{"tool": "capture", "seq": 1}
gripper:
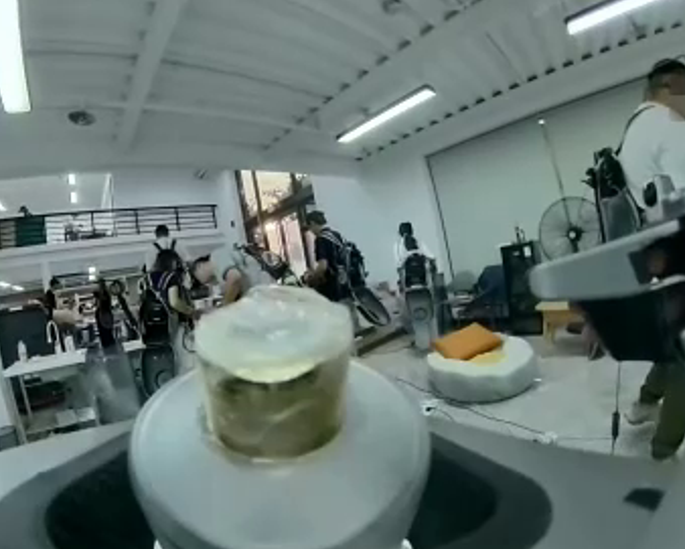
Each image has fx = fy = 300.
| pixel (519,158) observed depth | 3.81 m. |
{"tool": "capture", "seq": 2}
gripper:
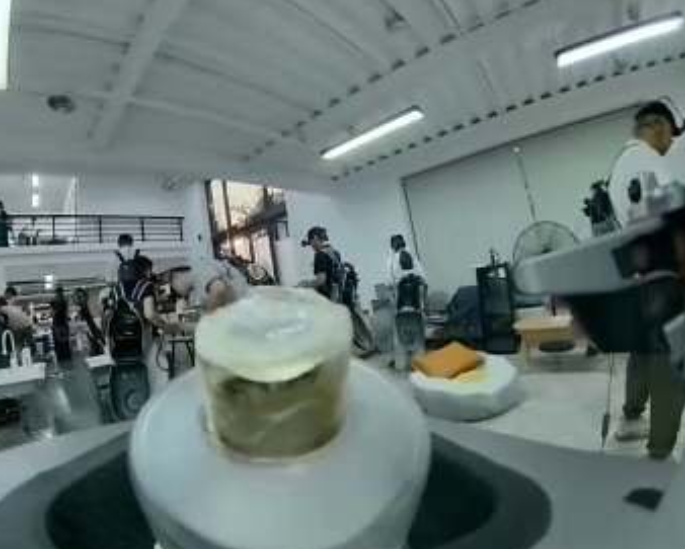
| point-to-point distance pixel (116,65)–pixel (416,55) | 2.30 m. |
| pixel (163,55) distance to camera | 1.57 m. |
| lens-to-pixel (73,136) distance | 1.94 m. |
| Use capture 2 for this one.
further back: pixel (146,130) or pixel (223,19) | Pixel (146,130). |
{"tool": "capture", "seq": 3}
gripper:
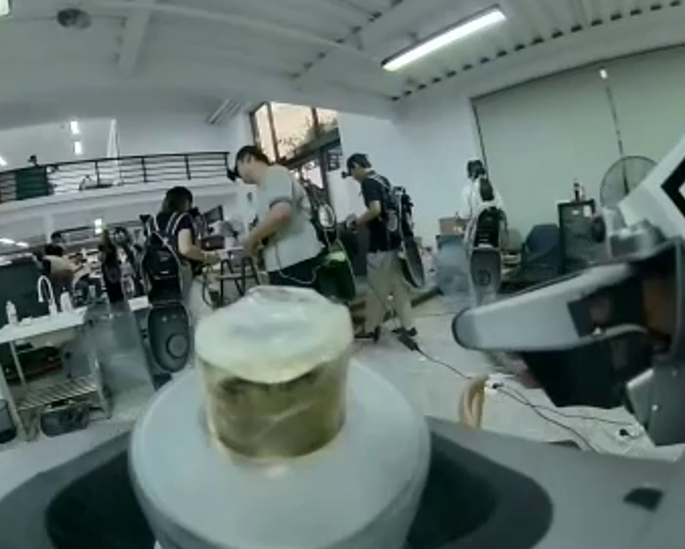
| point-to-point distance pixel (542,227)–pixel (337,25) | 3.08 m. |
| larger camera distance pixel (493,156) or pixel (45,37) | Pixel (493,156). |
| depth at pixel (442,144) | 4.18 m. |
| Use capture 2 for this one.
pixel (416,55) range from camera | 2.26 m. |
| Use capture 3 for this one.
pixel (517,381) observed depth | 1.82 m. |
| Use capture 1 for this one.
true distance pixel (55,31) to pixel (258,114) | 2.00 m. |
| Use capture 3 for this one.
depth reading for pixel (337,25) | 2.25 m. |
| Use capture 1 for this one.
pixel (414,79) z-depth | 2.88 m. |
